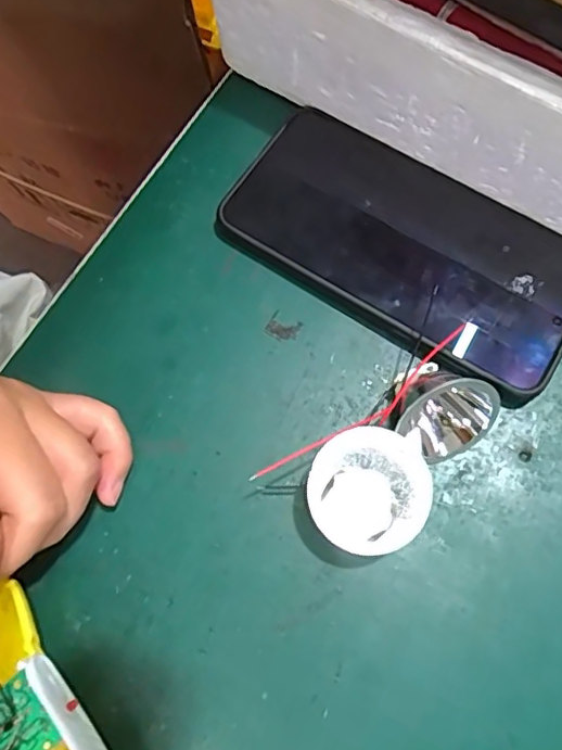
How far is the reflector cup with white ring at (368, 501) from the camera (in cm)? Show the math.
Edge pixels: (368, 426), (368, 560)
Actual size: about 5.2 cm
Size in pixels = 560 - 426 = 134 px
Focal length: about 610 px
Distance = focal length * actual size / size in pixels = 610 * 5.2 / 134 = 23.7 cm
